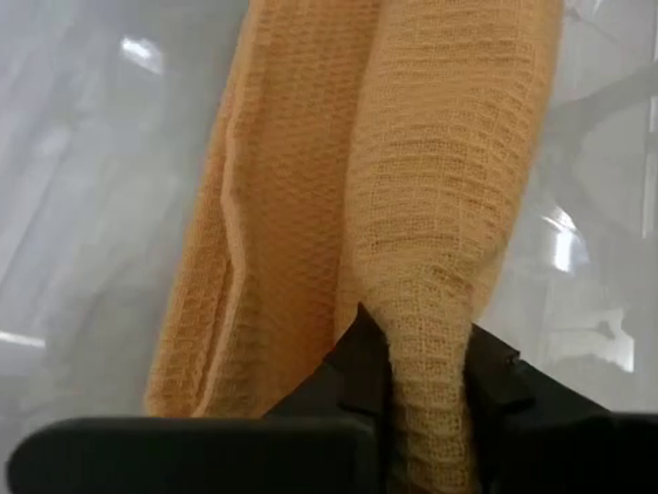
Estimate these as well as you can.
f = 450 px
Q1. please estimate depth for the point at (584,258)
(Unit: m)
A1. 0.198 meters.

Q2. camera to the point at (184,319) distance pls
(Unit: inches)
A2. 4.5 inches.

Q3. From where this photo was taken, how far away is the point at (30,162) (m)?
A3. 0.114 meters.

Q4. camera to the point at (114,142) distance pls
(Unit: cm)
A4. 12.3 centimeters.

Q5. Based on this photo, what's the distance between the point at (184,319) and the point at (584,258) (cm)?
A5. 17.7 centimeters.

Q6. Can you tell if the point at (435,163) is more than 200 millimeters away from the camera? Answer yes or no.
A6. No.

